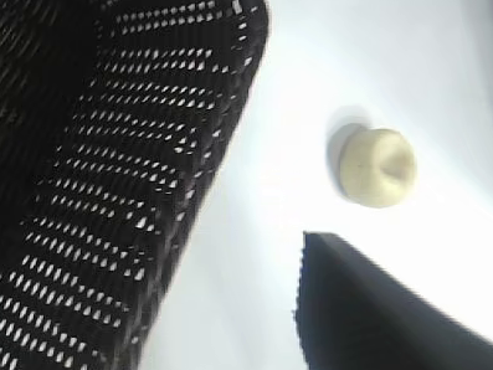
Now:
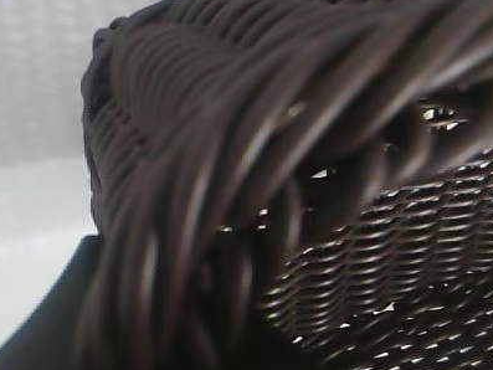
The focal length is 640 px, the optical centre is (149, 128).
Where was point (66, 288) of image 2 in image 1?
on the gripper
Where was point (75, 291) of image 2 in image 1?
on the gripper
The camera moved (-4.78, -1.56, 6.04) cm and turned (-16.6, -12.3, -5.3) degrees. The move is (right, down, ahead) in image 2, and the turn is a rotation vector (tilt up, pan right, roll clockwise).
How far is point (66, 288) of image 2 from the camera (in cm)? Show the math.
Same point in image 1: it moves with the camera, so can't triangulate
Estimated depth ≈ 9.3 cm
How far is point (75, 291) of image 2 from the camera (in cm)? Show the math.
Same point in image 1: it moves with the camera, so can't triangulate
Estimated depth ≈ 9.2 cm
